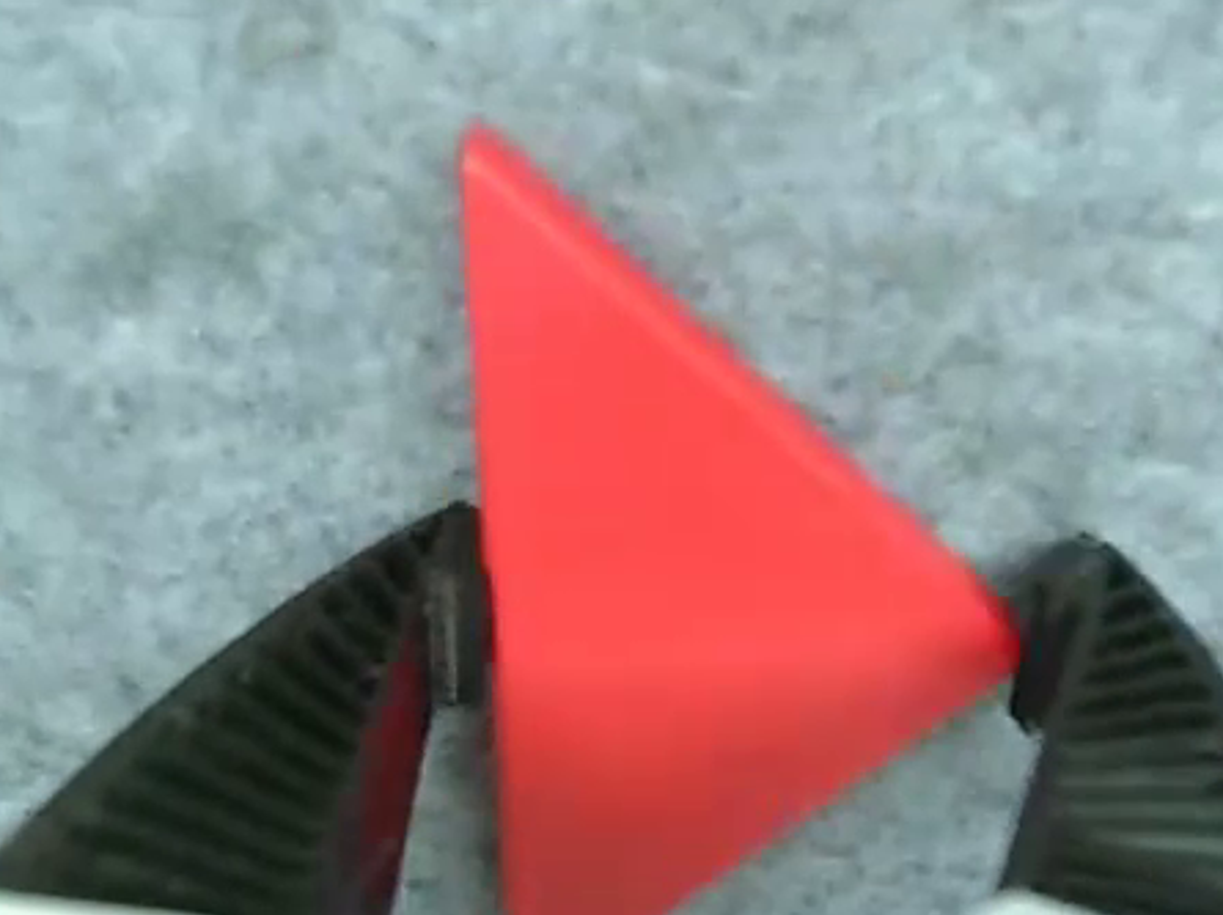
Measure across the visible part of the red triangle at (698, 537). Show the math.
Physical span ≈ 3.7 cm
Edges: (488, 550), (919, 524)
Span in the image = √((919 − 488)² + (550 − 524)²) = 432 px
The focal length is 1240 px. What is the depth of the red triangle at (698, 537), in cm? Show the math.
Depth = focal length × physical span / span in the image = 1240 × 3.7 / 432 = 10.6 cm
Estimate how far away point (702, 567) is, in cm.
10.5
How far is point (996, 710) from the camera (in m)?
0.123
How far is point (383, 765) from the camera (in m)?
0.096
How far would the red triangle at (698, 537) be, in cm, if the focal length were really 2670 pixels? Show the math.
Depth = focal length × physical span / span in the image = 2670 × 3.7 / 432 = 22.9 cm
